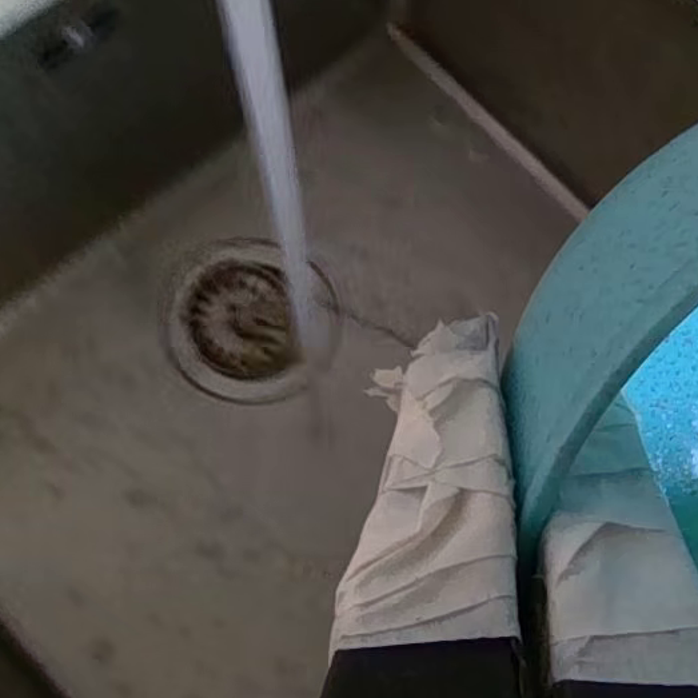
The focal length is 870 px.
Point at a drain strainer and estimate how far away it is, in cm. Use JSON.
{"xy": [232, 350], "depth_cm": 58.3}
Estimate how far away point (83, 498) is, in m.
0.543
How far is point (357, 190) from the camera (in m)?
0.625
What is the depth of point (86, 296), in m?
0.579
